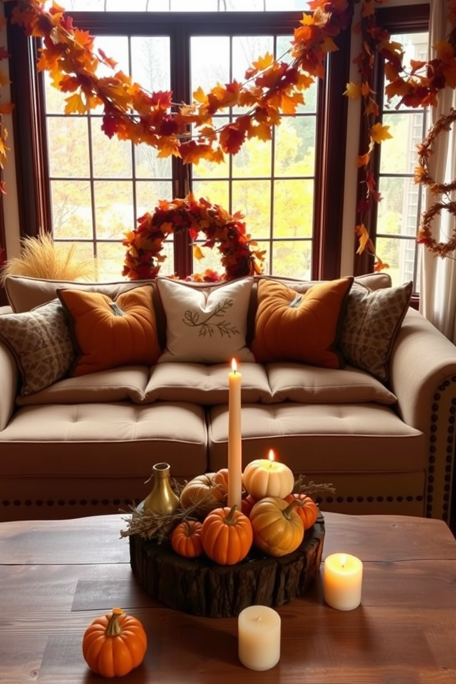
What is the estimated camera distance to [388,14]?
3771 millimetres

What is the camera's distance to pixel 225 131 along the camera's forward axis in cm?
377

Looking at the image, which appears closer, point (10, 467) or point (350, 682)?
point (350, 682)

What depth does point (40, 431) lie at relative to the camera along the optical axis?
274cm

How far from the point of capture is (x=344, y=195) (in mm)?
4099

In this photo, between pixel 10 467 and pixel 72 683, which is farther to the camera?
pixel 10 467

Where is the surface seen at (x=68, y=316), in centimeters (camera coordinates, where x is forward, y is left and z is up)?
(320, 69, 11)

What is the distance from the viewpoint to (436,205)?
3596mm

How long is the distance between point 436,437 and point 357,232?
1600mm

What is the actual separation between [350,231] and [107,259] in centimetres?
139

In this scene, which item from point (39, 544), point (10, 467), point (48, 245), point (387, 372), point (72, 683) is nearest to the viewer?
point (72, 683)

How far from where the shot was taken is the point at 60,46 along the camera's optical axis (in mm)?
3562

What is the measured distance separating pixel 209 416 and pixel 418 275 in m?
1.74

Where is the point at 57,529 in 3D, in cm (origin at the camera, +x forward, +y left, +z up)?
(209, 48, -53)

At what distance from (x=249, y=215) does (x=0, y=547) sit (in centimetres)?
270

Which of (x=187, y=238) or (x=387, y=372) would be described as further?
(x=187, y=238)

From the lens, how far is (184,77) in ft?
13.1

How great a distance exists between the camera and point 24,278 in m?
3.40

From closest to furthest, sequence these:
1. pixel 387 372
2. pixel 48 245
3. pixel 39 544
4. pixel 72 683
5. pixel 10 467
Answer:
pixel 72 683 → pixel 39 544 → pixel 10 467 → pixel 387 372 → pixel 48 245

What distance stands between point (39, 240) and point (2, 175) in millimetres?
390

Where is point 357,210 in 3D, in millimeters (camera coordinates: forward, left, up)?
(4060, -713, 724)

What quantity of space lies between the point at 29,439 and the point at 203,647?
131 centimetres

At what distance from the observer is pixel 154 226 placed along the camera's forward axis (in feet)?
12.2
